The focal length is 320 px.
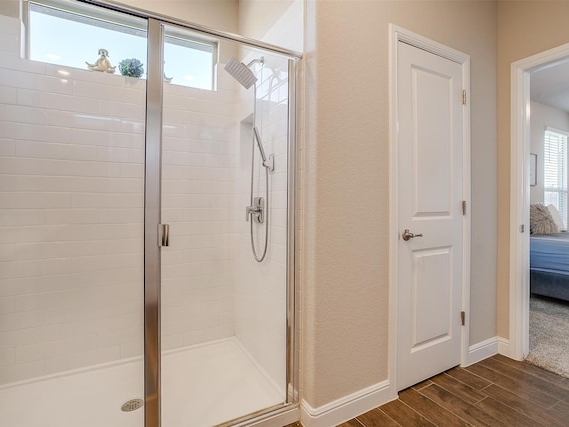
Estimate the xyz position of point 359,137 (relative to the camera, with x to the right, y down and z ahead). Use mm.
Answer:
(401, -404, 1676)

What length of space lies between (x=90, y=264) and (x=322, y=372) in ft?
5.53

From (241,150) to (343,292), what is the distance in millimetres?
1340

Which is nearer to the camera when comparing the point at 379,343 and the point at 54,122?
the point at 379,343

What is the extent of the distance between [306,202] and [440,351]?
134 centimetres

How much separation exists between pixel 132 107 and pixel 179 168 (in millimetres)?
509

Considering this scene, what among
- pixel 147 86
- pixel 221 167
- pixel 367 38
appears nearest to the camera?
pixel 147 86

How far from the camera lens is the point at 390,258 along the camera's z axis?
1766mm

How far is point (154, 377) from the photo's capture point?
142 cm

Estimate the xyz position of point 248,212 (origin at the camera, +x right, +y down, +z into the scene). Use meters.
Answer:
(-0.25, -0.01, 2.24)

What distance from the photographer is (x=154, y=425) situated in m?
1.41

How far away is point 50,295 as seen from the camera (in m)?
2.13

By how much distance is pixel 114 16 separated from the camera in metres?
2.14

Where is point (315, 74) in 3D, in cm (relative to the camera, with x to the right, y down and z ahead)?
(16, -69, 157)

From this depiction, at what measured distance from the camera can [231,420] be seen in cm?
158

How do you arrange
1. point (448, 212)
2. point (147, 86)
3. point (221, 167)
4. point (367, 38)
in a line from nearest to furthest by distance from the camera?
point (147, 86) < point (367, 38) < point (448, 212) < point (221, 167)

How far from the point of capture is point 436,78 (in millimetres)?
1948

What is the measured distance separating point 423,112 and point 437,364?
1.58 metres

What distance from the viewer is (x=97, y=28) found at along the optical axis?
7.31 ft

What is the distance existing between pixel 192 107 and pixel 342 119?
130cm

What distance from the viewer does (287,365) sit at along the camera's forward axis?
1719 mm

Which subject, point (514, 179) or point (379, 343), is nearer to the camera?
point (379, 343)

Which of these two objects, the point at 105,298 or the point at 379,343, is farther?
the point at 105,298
